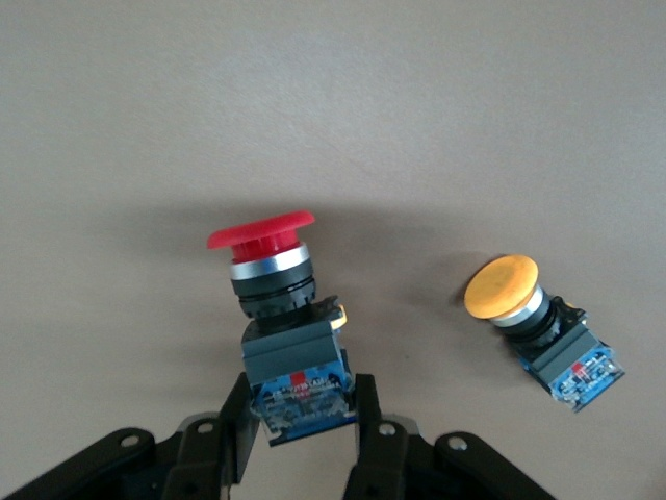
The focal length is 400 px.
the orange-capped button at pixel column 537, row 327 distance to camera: 19.1 cm
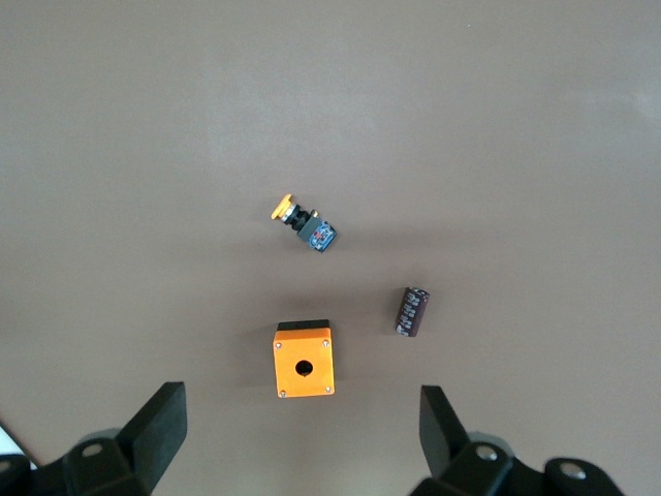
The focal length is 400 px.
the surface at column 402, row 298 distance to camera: 55.1 cm
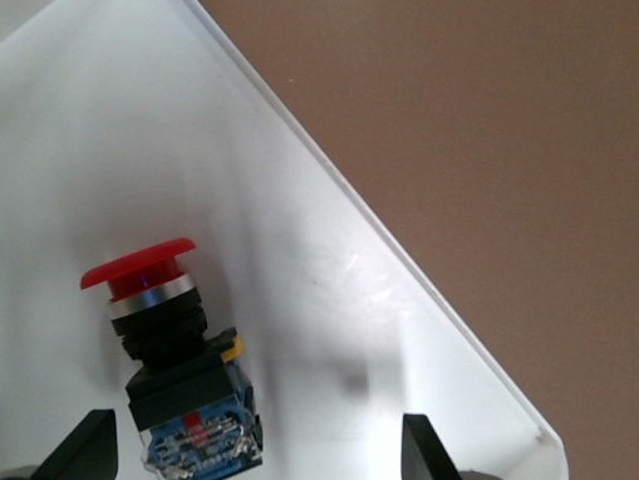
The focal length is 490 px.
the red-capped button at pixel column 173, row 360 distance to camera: 15.6 cm
